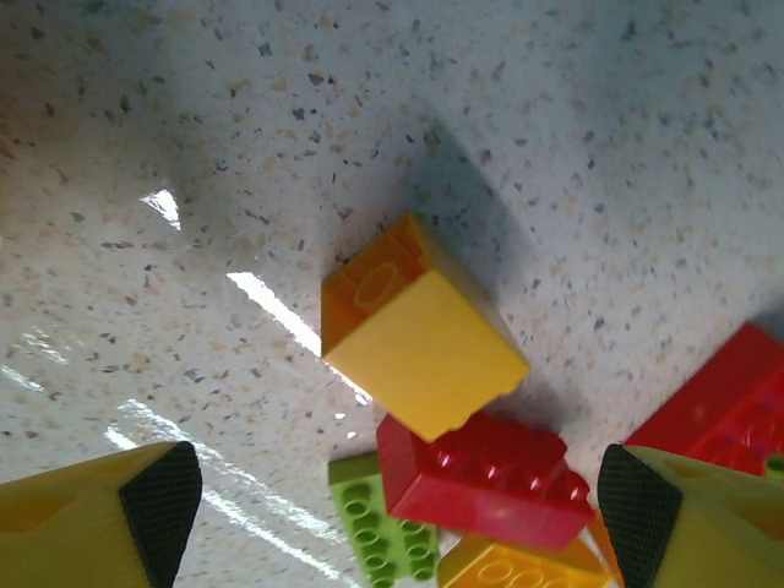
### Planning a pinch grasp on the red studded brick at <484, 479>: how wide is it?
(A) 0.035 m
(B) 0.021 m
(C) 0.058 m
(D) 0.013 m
(A) 0.035 m

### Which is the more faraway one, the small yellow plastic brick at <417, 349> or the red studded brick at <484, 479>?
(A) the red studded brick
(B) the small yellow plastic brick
(A) the red studded brick

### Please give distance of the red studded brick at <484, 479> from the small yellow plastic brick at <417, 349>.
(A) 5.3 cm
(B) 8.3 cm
(A) 5.3 cm

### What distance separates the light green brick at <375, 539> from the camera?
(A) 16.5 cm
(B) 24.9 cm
(A) 16.5 cm

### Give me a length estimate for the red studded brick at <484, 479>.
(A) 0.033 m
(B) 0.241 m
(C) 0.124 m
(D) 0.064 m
(D) 0.064 m

